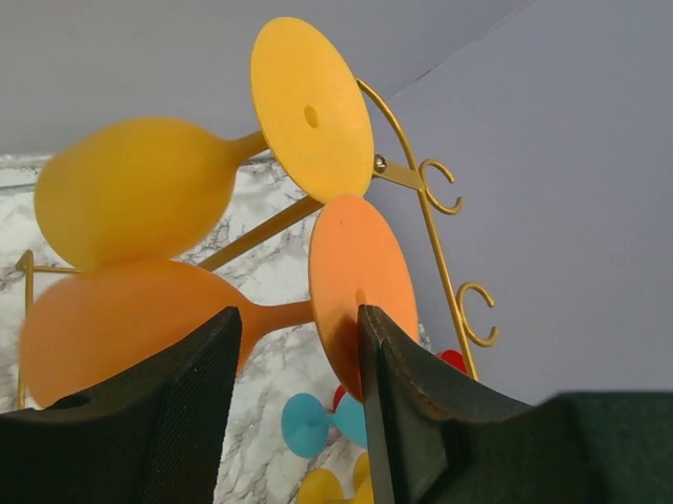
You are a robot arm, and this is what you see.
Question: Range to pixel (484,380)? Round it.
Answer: Roughly 81 cm

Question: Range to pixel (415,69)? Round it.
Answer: Roughly 71 cm

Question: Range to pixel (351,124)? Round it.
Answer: Roughly 20 cm

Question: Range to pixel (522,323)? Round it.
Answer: Roughly 75 cm

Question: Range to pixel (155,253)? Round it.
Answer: Roughly 22 cm

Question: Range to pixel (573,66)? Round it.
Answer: Roughly 63 cm

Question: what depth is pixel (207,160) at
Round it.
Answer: Roughly 21 cm

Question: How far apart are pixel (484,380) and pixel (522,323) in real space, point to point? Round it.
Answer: Roughly 13 cm

